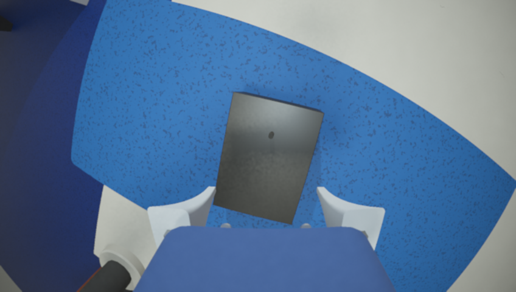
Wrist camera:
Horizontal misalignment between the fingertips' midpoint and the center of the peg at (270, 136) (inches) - 1 in
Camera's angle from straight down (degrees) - 15°
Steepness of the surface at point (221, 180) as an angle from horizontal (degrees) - 0°
